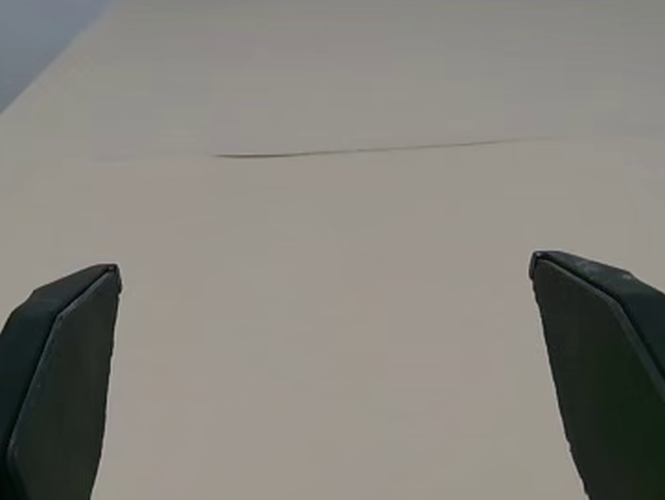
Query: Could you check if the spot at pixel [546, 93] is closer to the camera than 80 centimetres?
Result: Yes
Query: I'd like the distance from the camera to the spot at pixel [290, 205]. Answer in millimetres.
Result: 400
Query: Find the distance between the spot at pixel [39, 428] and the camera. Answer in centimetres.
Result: 8.5
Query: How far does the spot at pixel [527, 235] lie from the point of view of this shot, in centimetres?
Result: 36.3
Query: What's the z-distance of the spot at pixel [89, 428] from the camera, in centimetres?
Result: 10.6
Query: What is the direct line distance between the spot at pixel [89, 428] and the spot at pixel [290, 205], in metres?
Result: 0.299
